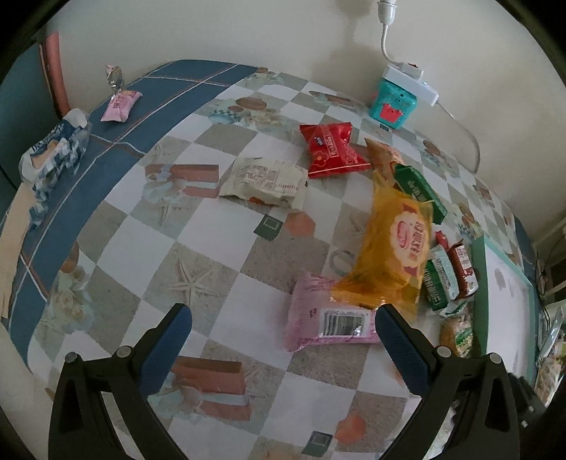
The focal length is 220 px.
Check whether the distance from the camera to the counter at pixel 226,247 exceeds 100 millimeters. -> Yes
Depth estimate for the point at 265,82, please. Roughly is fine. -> Around 351 millimeters
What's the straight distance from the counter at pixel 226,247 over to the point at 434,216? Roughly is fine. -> Around 220 millimeters
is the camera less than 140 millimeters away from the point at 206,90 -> No
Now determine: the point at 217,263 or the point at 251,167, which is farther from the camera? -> The point at 251,167
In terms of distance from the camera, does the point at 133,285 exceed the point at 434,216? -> No
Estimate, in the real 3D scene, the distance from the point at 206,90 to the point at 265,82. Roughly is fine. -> Around 121 millimeters
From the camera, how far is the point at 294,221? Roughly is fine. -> Around 214 millimeters
